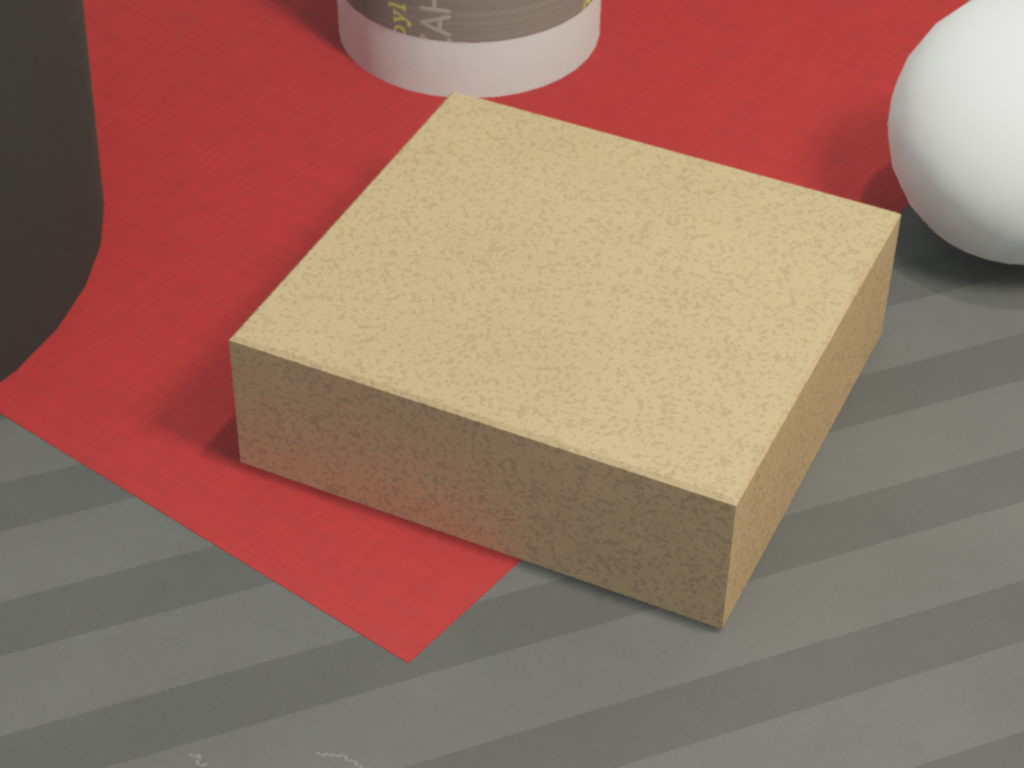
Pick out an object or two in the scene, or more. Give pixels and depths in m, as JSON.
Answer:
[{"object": "box", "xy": [570, 350], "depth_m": 0.382}]

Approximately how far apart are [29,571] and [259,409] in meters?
0.050

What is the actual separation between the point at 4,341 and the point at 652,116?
0.161 metres

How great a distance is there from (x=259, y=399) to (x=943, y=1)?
23.3cm

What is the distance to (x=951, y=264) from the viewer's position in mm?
454

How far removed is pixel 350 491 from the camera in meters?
0.395

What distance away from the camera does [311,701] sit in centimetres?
36.1

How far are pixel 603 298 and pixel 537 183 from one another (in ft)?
0.124

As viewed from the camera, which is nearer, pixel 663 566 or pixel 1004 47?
pixel 663 566

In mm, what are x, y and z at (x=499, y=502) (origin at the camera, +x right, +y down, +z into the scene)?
(-2, 21, 379)

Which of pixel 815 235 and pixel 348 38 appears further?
pixel 348 38

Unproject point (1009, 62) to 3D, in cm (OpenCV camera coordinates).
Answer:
(9.7, -6.3, 41.8)

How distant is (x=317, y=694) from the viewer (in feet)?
1.188

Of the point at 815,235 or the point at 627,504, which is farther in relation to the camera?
the point at 815,235

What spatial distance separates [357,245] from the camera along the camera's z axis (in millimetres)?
404

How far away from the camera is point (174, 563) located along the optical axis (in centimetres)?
38.5

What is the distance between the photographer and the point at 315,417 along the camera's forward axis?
15.22 inches

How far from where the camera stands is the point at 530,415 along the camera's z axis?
369 mm
